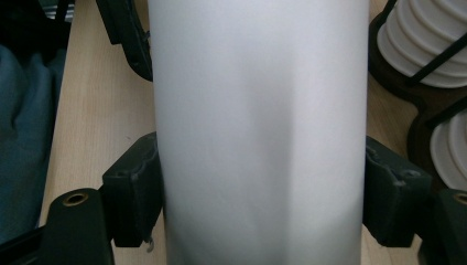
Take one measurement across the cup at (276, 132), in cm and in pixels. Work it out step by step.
True size ≈ 6.3 cm
Edges: (156, 132), (365, 132)
Size in pixels = 365 - 156 = 209 px
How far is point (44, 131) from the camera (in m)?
0.20
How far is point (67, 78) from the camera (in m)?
0.22
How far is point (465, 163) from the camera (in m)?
0.15
